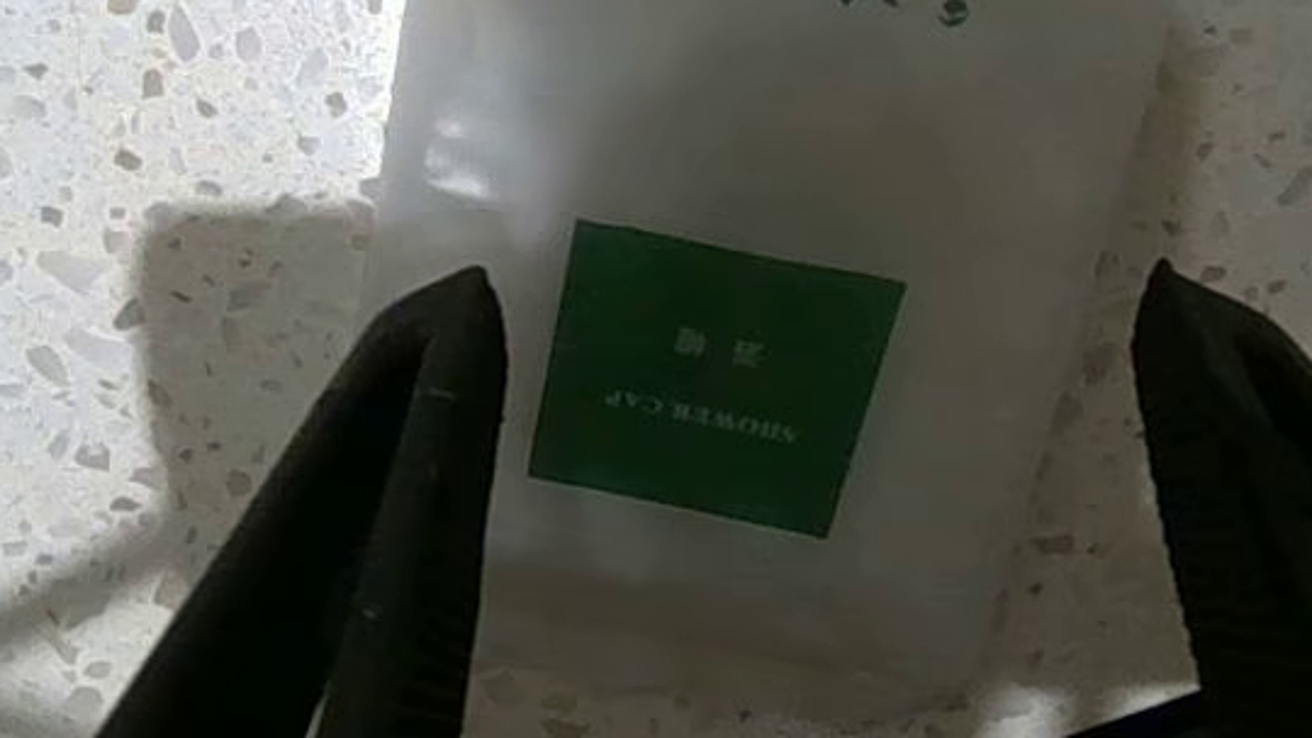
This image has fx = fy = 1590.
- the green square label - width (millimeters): 29
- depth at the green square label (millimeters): 143
